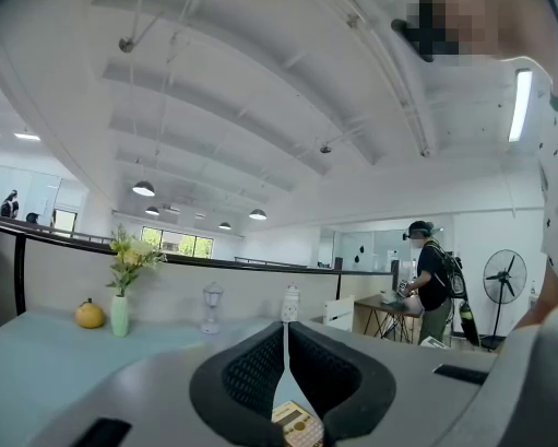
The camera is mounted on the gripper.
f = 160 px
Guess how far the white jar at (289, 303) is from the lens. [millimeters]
725 mm

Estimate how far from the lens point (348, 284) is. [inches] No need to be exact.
52 in

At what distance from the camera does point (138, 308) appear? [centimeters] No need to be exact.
45 cm

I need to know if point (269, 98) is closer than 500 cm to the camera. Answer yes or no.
Yes

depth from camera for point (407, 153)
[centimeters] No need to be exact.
299 cm

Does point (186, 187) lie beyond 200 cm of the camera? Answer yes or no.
Yes

